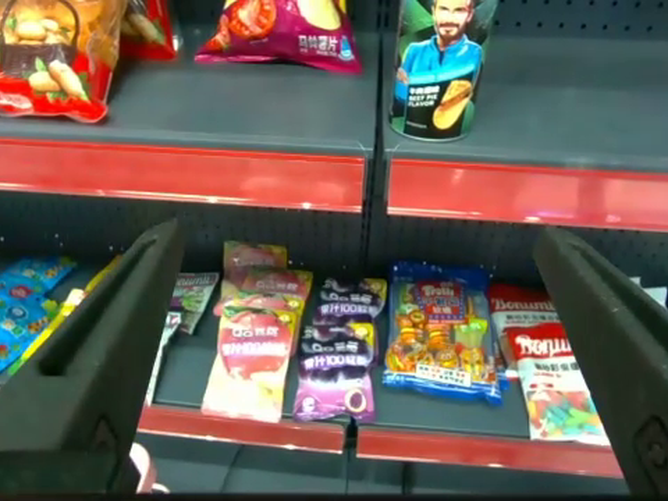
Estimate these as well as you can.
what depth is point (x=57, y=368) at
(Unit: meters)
0.078 meters

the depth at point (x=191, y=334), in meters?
0.681 meters

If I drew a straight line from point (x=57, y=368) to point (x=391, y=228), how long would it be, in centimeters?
68.1 centimeters

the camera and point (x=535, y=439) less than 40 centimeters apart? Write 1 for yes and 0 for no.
0

